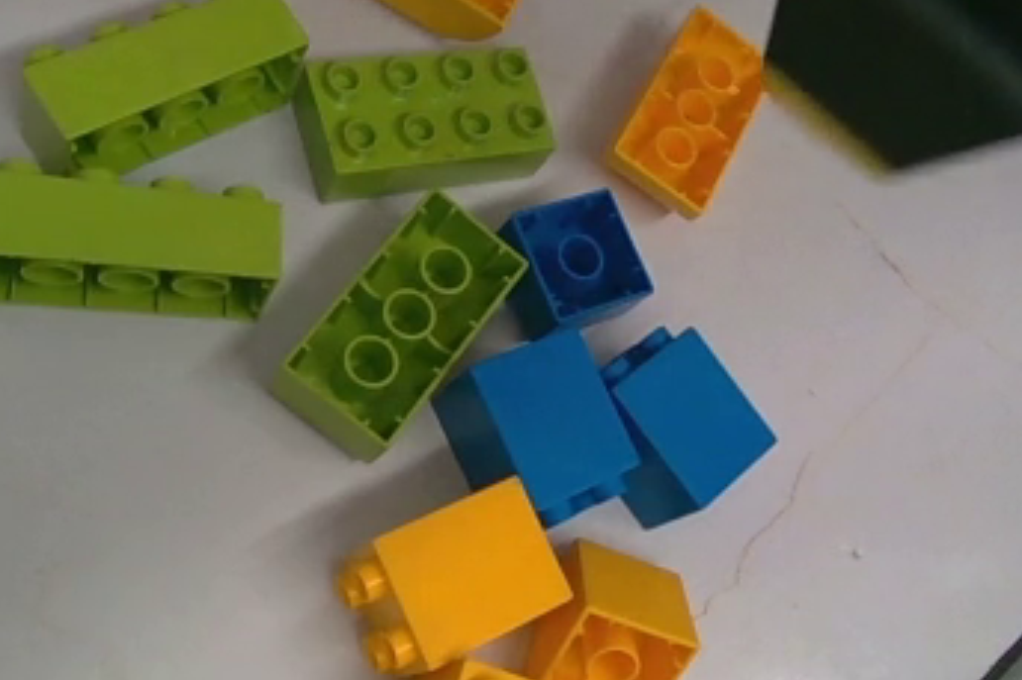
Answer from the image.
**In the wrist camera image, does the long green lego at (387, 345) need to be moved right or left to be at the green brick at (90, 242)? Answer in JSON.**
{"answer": "left"}

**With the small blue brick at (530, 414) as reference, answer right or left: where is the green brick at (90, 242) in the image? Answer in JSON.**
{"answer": "left"}

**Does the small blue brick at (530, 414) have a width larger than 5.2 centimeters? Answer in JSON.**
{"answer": false}

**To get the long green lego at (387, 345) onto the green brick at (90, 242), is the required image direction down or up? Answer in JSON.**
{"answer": "up"}

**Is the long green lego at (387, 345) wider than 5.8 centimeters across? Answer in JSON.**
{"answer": false}

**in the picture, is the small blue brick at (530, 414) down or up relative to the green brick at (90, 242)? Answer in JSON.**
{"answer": "down"}

